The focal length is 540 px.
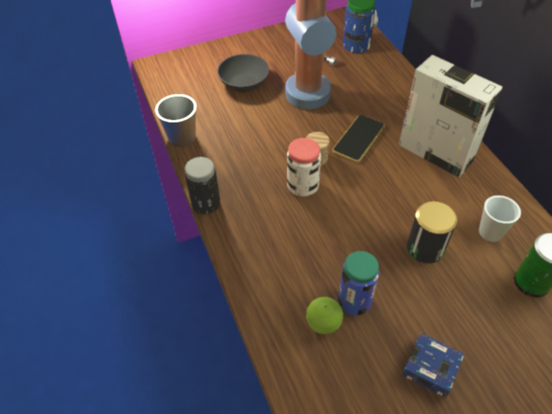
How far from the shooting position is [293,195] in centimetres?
117.9

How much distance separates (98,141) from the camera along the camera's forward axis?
2.523 m

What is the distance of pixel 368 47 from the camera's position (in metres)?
1.483

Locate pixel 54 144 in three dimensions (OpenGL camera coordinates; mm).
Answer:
(-1022, 289, -2517)

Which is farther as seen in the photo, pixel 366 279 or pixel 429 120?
pixel 429 120

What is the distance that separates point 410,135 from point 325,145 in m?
0.198

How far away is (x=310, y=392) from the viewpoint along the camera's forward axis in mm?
913

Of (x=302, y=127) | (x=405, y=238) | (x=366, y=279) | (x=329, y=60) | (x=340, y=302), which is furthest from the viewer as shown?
(x=329, y=60)

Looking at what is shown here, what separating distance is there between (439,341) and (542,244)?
244mm

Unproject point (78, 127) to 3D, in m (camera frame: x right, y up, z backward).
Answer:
(-0.940, 0.379, -2.586)

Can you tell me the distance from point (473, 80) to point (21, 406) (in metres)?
1.668

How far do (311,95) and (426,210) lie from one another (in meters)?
0.466

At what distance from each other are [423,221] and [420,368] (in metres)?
0.260

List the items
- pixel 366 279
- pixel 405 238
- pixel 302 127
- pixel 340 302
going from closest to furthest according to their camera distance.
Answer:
pixel 366 279 → pixel 340 302 → pixel 405 238 → pixel 302 127

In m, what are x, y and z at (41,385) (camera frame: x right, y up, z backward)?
(-0.780, -0.593, -1.815)

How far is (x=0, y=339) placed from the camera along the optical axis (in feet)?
6.297

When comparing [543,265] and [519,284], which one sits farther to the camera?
[519,284]

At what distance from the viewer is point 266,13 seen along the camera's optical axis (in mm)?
1541

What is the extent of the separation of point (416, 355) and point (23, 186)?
198.9 cm

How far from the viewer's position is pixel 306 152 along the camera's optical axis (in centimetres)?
109.7

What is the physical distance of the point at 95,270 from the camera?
2.090 m

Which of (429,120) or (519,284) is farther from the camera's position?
(429,120)

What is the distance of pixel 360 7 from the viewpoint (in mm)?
1380
